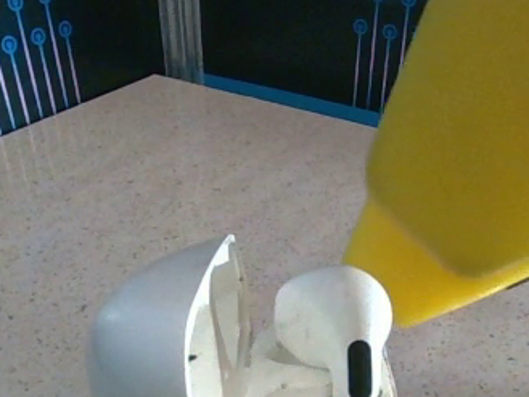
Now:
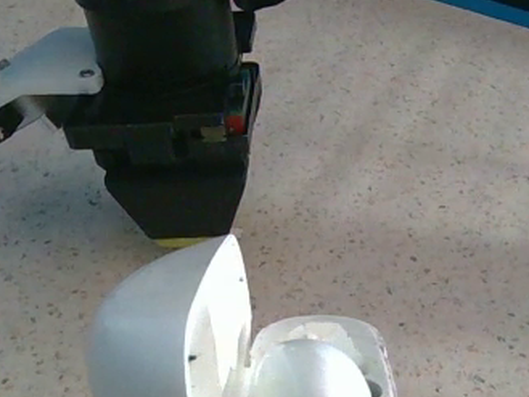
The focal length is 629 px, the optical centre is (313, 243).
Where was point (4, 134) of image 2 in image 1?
hidden
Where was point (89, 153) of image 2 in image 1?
hidden
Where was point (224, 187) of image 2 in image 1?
hidden
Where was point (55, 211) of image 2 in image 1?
hidden
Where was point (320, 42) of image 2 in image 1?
hidden
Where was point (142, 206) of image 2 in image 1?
hidden
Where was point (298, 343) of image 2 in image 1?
moved
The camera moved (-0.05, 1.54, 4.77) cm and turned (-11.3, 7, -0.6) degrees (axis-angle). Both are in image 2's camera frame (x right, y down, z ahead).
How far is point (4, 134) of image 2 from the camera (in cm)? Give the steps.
In image 1: hidden, so can't triangulate
Estimated depth ≈ 25.9 cm
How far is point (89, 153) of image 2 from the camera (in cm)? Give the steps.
In image 1: hidden, so can't triangulate
Estimated depth ≈ 36.7 cm
